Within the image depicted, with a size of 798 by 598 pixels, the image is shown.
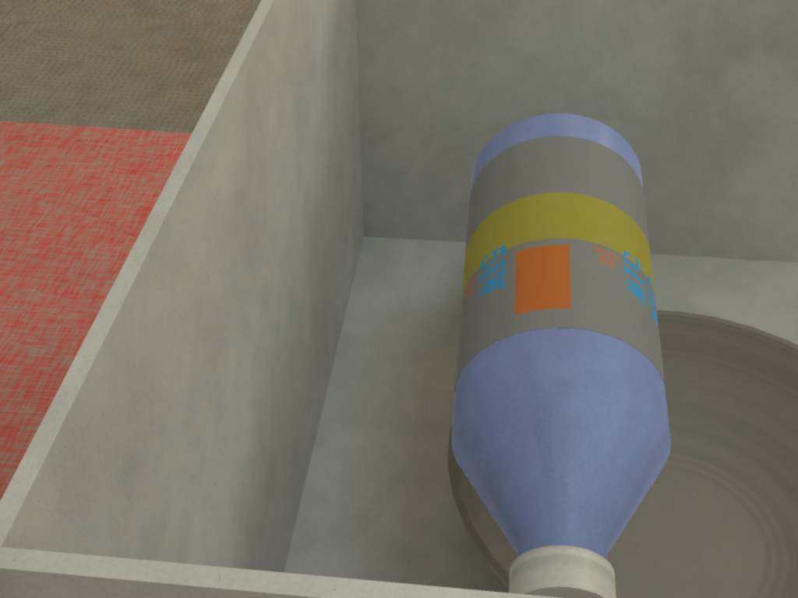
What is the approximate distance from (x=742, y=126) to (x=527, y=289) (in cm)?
25.7

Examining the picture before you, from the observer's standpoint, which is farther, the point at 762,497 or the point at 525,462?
the point at 762,497

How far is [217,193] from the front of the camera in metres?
0.293

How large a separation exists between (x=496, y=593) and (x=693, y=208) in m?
0.445

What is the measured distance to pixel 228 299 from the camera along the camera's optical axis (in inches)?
12.33

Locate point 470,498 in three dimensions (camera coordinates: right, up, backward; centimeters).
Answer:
(2.8, -7.8, -41.1)

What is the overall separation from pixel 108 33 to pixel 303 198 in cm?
244.9

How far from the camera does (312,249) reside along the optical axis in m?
0.449

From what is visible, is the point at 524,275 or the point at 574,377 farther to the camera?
the point at 524,275

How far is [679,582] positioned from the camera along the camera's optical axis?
16.58 inches

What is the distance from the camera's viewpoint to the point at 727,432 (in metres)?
0.472

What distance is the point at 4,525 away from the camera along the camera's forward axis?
17.8 centimetres

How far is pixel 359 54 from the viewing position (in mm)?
541

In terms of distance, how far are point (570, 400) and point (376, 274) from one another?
28.6 cm

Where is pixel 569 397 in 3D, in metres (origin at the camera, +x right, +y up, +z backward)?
(0.050, -0.029, -0.310)

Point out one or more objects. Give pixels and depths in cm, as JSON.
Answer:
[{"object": "bottle", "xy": [559, 350], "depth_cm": 31.9}]

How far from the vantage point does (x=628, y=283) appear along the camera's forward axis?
34.9cm
